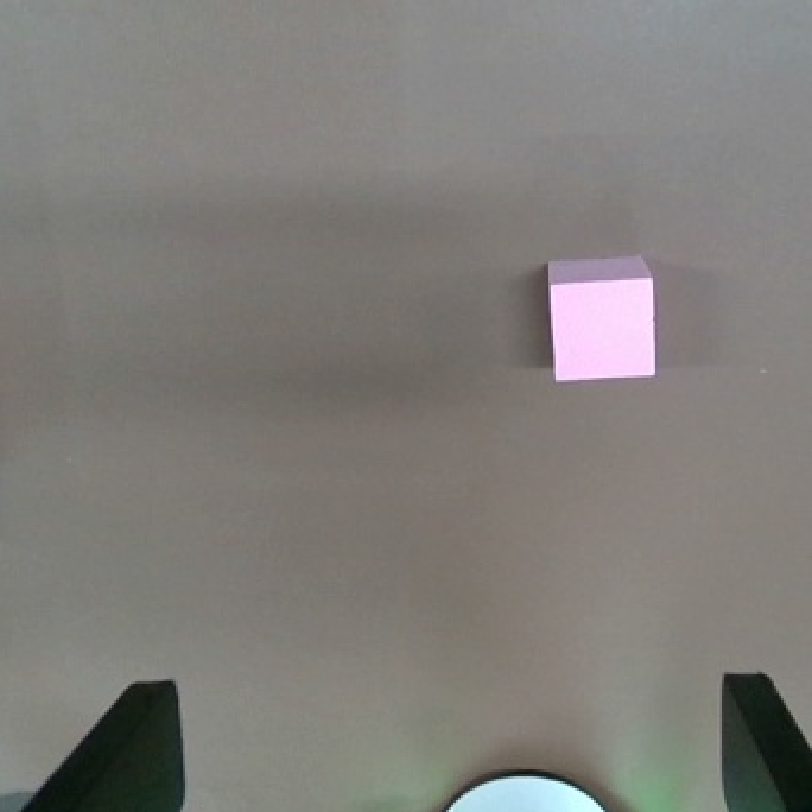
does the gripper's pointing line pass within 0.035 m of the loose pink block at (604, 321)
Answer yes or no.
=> no
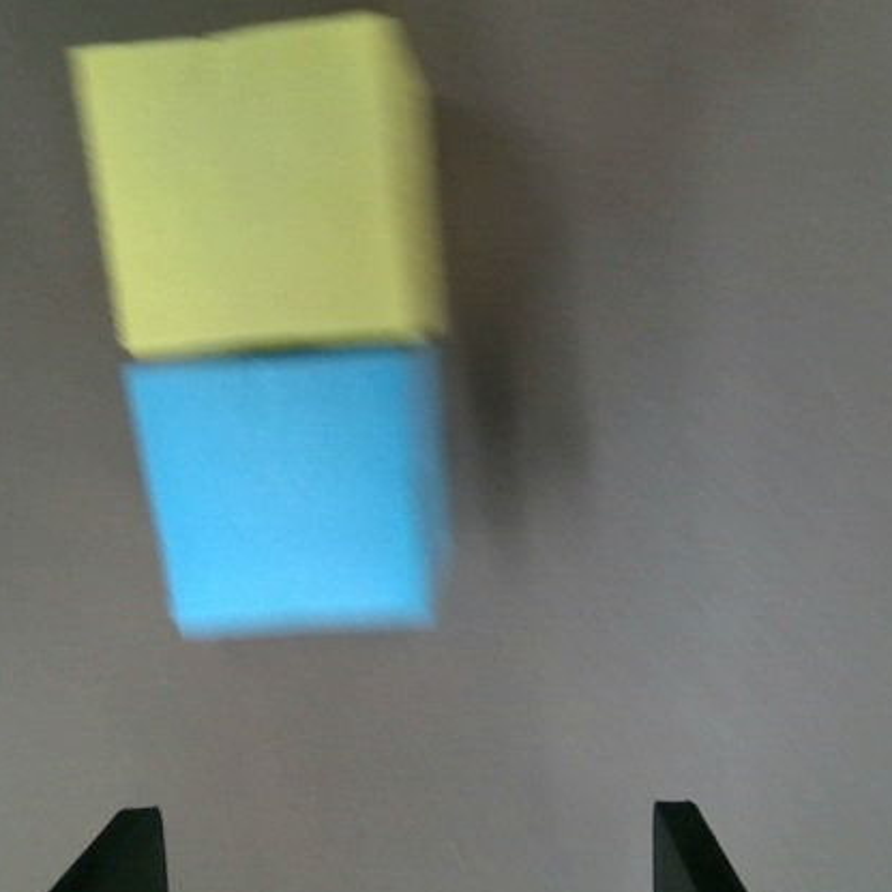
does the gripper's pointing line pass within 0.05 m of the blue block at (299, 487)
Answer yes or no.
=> no
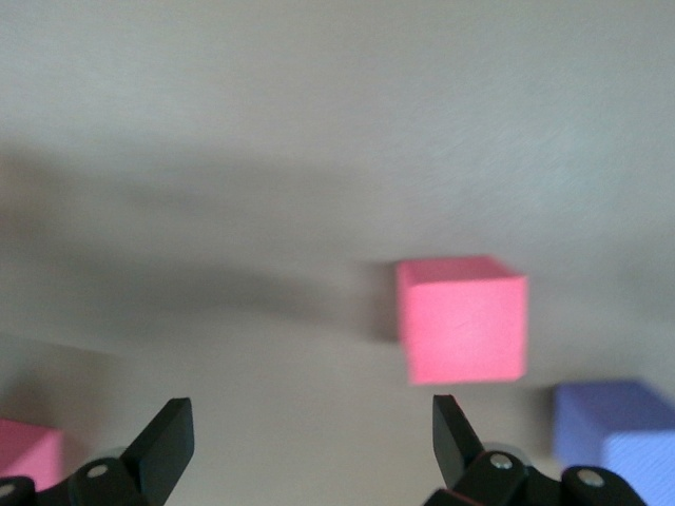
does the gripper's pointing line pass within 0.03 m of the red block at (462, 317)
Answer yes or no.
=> no
